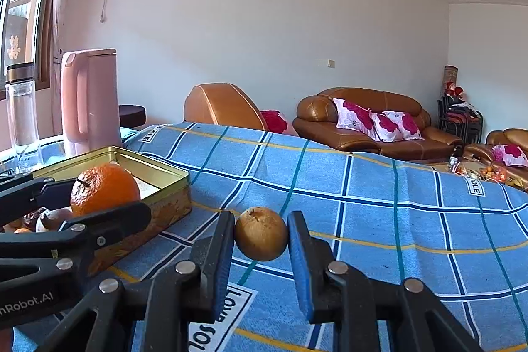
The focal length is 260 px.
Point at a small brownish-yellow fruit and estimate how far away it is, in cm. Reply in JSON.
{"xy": [261, 231], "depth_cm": 10.6}
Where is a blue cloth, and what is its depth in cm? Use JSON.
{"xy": [450, 227], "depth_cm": 26.3}
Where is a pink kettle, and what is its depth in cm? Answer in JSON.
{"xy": [90, 111], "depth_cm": 40.1}
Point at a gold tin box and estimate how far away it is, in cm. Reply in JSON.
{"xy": [171, 186], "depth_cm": 28.0}
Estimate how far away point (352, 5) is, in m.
2.586
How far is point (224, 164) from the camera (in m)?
0.420
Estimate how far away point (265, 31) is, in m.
2.434
